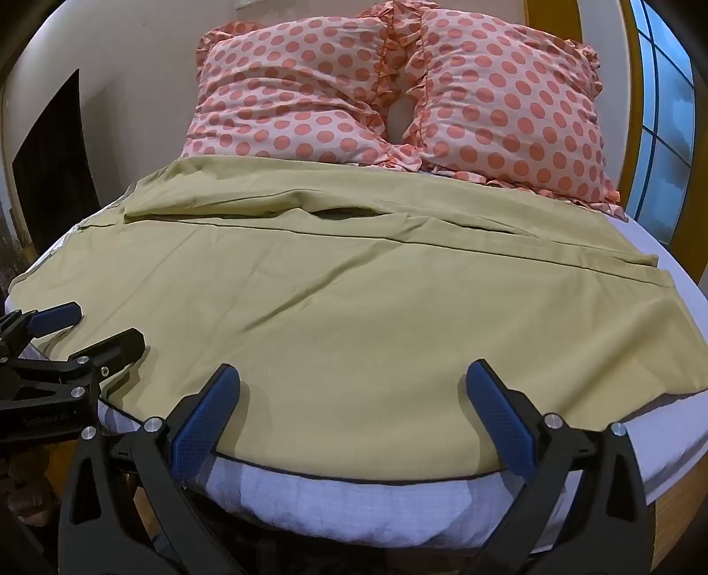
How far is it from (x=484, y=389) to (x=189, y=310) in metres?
0.151

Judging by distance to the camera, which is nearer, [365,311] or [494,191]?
[365,311]

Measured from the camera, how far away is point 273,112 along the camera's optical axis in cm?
39.1

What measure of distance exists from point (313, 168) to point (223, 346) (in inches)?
12.13

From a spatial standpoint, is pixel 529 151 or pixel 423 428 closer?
pixel 423 428

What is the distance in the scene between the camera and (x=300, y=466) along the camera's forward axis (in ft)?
0.239

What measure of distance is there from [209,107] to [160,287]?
0.471 metres

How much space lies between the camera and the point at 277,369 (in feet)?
0.345

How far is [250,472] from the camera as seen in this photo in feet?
0.227

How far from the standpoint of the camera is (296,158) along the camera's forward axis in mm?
382

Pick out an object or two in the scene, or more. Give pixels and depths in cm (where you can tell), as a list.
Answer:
- window [664, 133]
- dark doorway [49, 177]
- white mattress [336, 500]: 6.3 cm

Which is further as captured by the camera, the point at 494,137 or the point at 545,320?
the point at 494,137

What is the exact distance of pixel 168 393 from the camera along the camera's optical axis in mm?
90

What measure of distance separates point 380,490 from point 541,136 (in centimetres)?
45.1

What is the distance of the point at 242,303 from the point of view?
5.43 inches

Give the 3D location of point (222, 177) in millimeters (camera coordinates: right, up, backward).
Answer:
(-213, 179, -373)

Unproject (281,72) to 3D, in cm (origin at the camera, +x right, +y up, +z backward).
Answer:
(-13.7, 40.8, -37.5)

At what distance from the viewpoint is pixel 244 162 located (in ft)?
1.239
